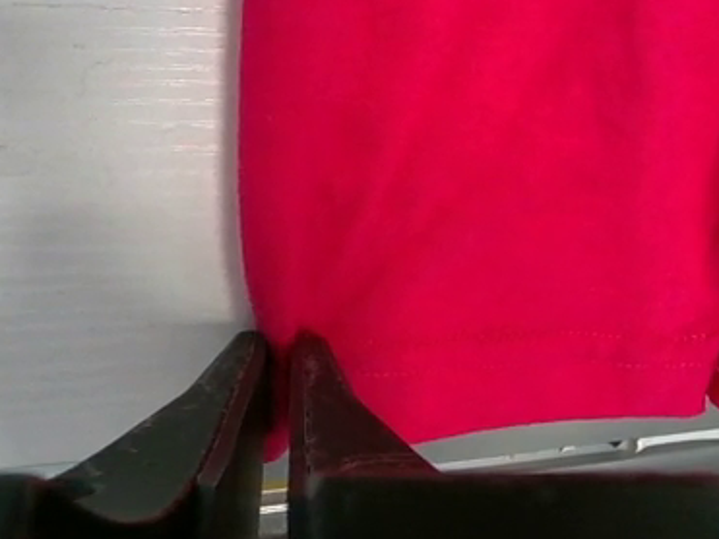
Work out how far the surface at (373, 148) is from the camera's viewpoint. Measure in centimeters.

13.3

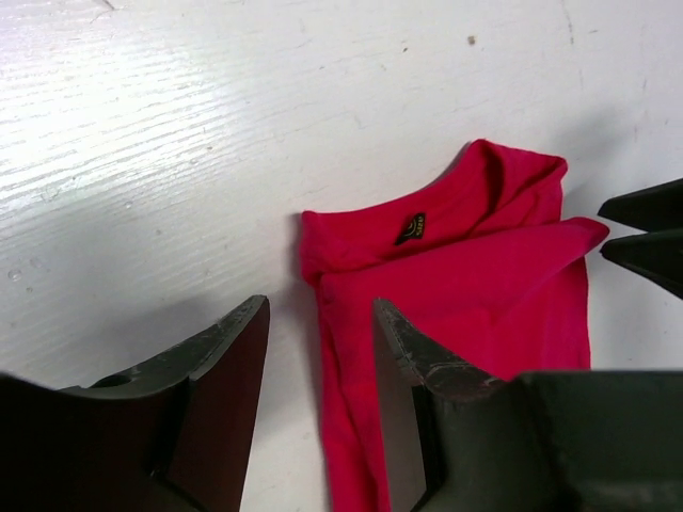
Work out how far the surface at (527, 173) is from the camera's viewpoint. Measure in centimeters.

28.5

